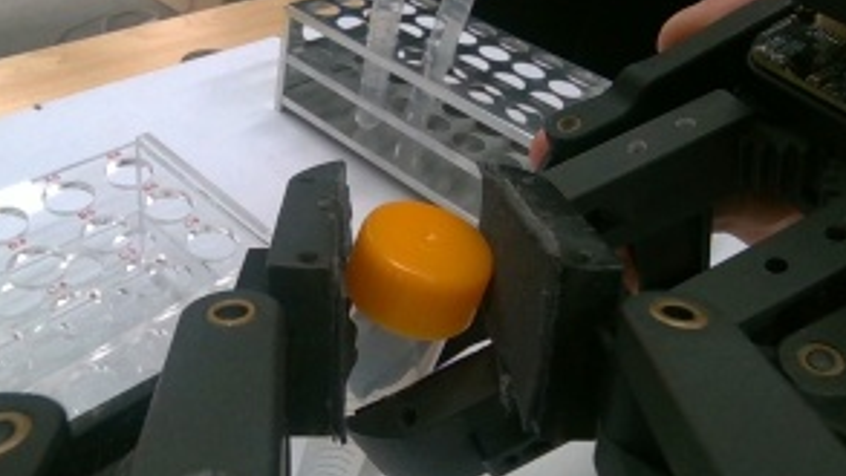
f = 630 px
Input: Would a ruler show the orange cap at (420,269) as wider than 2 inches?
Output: No
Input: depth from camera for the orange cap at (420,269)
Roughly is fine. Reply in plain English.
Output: The distance between the lens and the orange cap at (420,269) is 4 inches.
